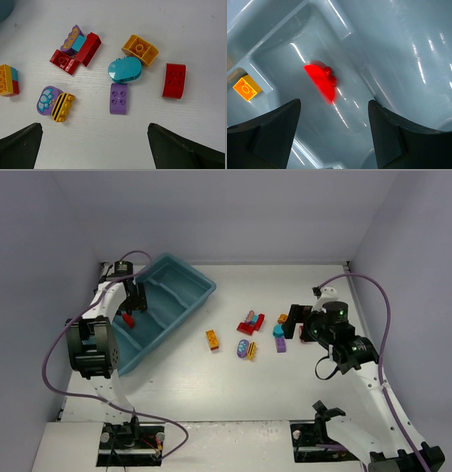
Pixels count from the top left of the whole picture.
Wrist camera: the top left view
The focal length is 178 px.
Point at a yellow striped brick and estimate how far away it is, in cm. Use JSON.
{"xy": [62, 107], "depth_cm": 35.3}
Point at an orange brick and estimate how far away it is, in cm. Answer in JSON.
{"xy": [140, 49], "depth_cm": 32.9}
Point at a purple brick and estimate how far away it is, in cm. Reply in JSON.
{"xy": [118, 98], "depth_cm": 33.8}
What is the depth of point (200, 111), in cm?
32.0
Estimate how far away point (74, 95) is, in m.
0.376
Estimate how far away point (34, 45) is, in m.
0.421
